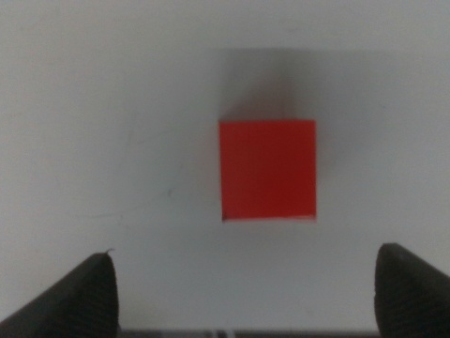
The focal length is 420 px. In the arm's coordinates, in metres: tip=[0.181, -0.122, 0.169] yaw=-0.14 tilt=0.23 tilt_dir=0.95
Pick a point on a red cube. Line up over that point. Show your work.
Red cube: at (267, 170)
Going straight down, the gripper lands at: (224, 206)
Offset right in the picture ≈ 0.021 m
Offset up in the picture ≈ 0.016 m
Picture right, in the arm's axes = (cos(yaw), sin(yaw)) = (cos(-0.14), sin(-0.14)) = (0.990, -0.140)
Picture up, in the arm's axes = (-sin(yaw), cos(yaw)) = (0.140, 0.990)
Move = offset right × picture right + offset up × picture up = 0.021 × (0.990, -0.140) + 0.016 × (0.140, 0.990) = (0.023, 0.013) m
New position = tip + move = (0.181, -0.122) + (0.023, 0.013) = (0.204, -0.109) m
Length of the move = √(0.023² + 0.013²) = 0.026 m
Already lined up (within 0.02 m)? 0.026 ≥ 0.02, so no
